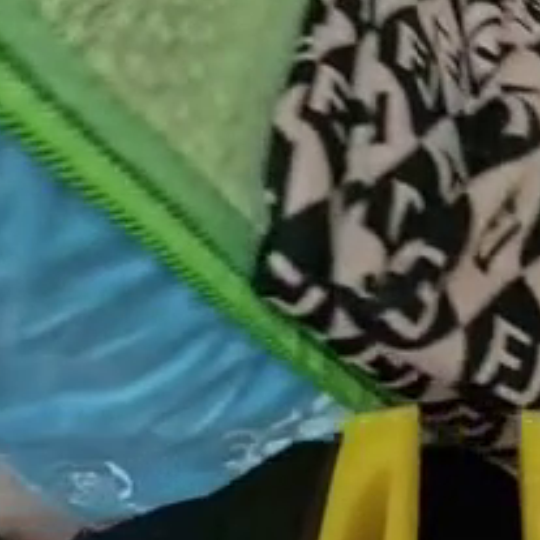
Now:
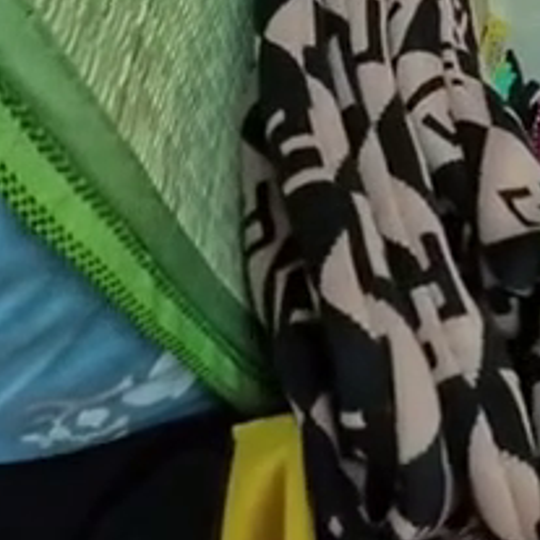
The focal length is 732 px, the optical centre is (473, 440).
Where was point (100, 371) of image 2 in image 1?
[273, 405]
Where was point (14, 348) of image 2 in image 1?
[206, 383]
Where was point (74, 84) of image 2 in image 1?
[220, 202]
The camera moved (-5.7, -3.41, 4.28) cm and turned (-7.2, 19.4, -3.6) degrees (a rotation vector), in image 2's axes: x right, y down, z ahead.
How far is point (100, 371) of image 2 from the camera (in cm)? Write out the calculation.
Match in image 1: (273, 405)
Lens distortion: too large to triangulate
Depth ≈ 18.4 cm
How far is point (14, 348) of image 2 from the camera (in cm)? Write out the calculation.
Match in image 1: (206, 383)
Lens distortion: too large to triangulate
Depth ≈ 15.2 cm
